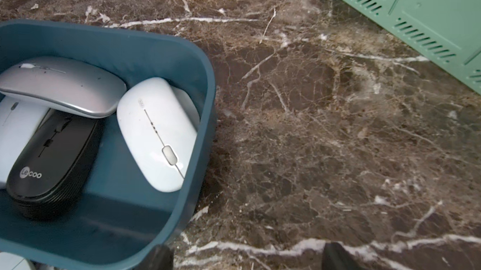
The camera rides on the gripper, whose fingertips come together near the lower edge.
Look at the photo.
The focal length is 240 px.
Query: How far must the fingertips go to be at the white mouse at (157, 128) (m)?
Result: About 0.140 m
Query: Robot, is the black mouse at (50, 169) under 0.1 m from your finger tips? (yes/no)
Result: No
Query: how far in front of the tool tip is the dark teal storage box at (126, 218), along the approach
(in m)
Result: About 0.090 m
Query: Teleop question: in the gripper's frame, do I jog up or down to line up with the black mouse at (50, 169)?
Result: Down
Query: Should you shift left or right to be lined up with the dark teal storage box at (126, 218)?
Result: Left
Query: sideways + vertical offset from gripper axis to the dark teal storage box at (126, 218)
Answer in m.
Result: Left: 0.104 m / down: 0.077 m
